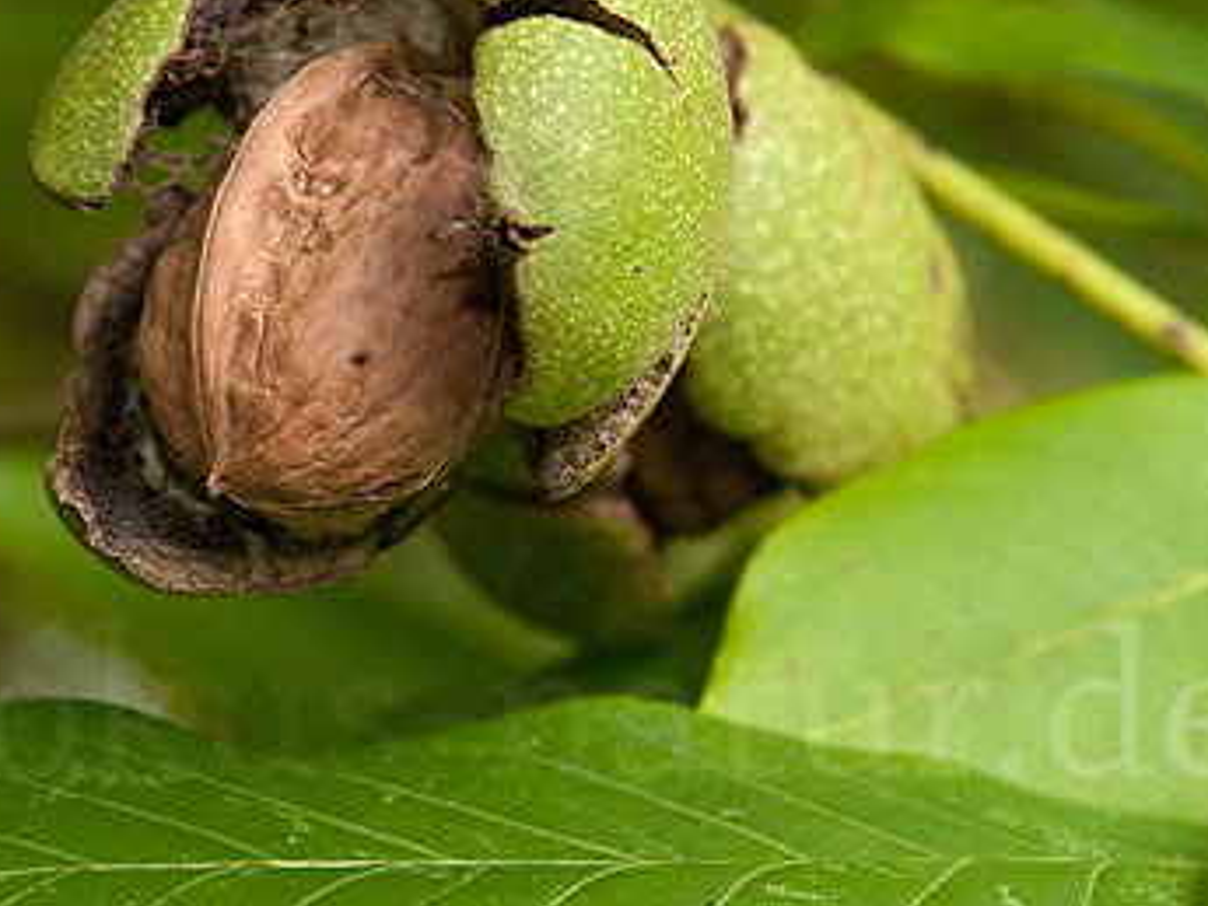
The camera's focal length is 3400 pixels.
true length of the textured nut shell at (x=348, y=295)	1.5 in
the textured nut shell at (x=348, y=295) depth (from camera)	10.6 in
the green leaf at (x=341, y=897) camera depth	9.8 in
